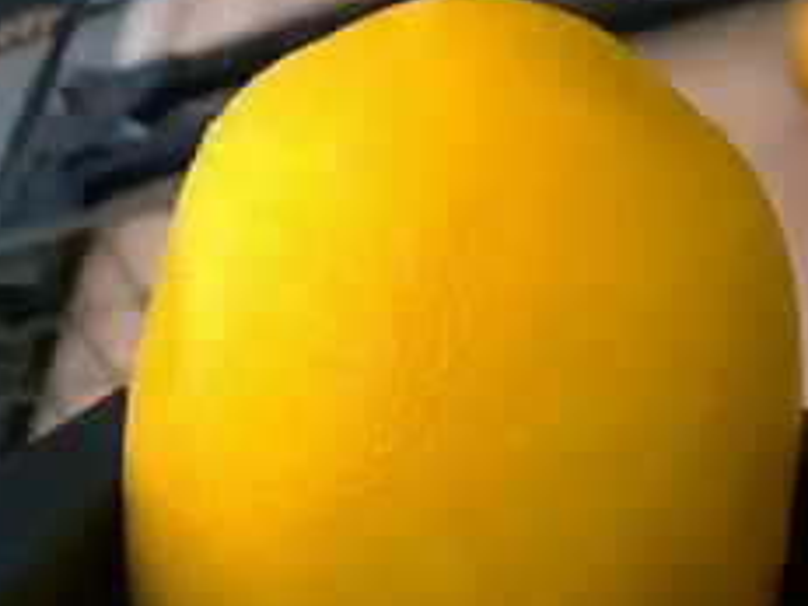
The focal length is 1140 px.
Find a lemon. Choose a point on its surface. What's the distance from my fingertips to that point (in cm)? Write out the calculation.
Where the fingertips would meet: pixel (450, 450), depth ≈ 11.0 cm
Lemon: pixel (463, 415), depth ≈ 7.3 cm
Forward = object depth - fingertip depth = 7.3 - 11.0 = -3.7 cm
Right of the fingertips ≈ -0.2 cm
Down from the fingertips ≈ -0.9 cm
Straight-line distance = √(forward² + right² + down²) = √((-3.7)² + (-0.2)² + (-0.9)²) = 3.8 cm
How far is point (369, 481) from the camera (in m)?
0.073
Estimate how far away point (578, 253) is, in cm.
7.5
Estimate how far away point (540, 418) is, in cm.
7.3
